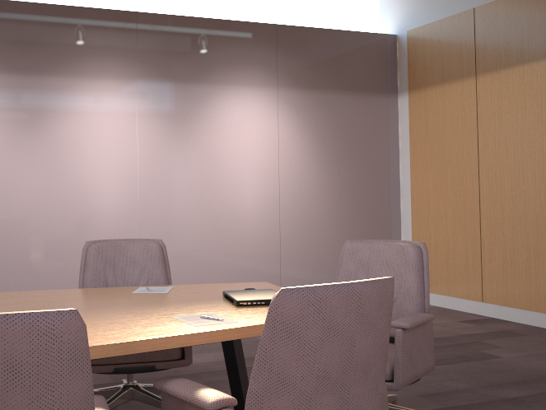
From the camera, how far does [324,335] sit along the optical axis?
206 cm

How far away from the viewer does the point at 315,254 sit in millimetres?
8000

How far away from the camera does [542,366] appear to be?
5.23 metres

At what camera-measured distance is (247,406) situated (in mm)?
2041

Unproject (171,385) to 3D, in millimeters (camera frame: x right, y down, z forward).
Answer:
(-312, 554, 2260)

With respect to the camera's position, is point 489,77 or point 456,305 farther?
point 456,305

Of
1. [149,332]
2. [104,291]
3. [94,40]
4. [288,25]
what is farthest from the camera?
[288,25]

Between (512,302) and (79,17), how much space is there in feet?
16.0

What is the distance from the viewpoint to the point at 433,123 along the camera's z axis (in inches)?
312

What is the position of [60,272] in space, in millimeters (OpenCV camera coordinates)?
(-1988, 630, 6764)

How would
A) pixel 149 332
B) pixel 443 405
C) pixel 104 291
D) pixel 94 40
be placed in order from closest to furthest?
pixel 149 332 < pixel 104 291 < pixel 443 405 < pixel 94 40

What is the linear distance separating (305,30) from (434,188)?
7.25 feet

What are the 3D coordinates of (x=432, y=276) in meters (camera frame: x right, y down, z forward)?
(1.70, 0.76, 8.02)

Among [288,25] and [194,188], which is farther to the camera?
[288,25]

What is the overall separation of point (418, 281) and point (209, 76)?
4.28m

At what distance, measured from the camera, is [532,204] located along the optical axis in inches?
266

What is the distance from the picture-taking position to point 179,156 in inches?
287

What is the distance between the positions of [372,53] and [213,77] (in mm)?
1995

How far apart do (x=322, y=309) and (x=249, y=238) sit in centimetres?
562

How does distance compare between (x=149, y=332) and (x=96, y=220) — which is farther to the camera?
(x=96, y=220)

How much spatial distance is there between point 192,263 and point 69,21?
2.66 metres

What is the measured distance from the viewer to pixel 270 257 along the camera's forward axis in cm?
775

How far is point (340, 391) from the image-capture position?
2136mm
